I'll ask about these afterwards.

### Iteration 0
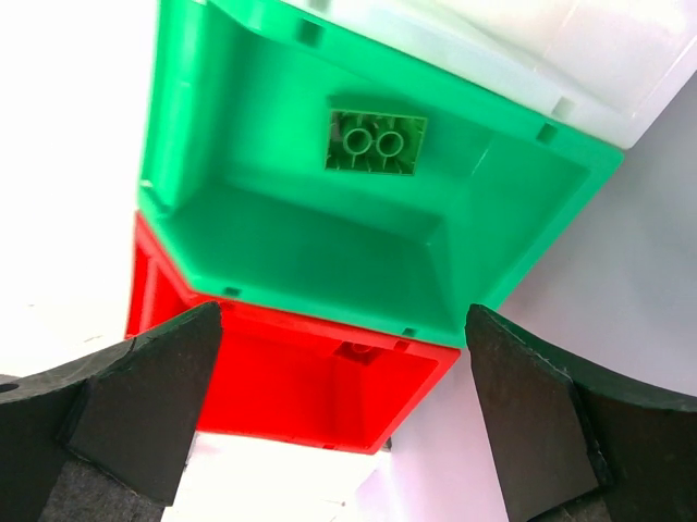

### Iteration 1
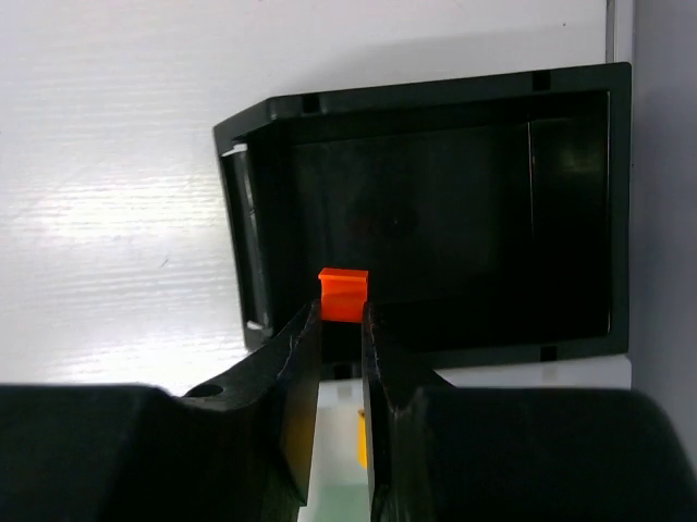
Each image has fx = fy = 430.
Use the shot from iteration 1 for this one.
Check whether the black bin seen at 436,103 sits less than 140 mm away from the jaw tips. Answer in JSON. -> {"result": true}
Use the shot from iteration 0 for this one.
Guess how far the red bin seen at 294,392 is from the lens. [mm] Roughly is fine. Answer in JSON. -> {"result_mm": 296}
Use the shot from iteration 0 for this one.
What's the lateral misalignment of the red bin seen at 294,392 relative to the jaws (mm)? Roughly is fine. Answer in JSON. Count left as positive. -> {"left_mm": 38}
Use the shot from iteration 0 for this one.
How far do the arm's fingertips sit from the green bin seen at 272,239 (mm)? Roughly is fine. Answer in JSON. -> {"result_mm": 85}
